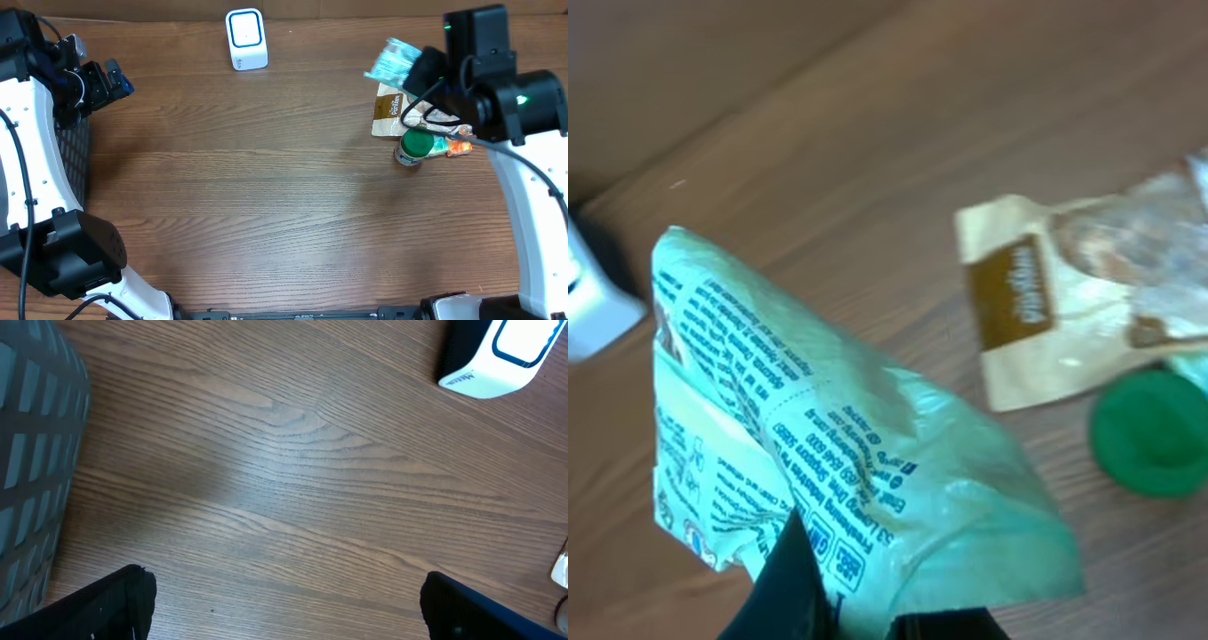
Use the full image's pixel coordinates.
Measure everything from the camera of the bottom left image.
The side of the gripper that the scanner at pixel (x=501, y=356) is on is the right.
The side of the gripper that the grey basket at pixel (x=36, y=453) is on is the left.
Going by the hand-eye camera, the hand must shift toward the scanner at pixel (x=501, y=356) up.
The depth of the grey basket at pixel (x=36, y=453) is sixteen centimetres.
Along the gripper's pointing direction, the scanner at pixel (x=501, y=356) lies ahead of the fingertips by twenty-six centimetres.
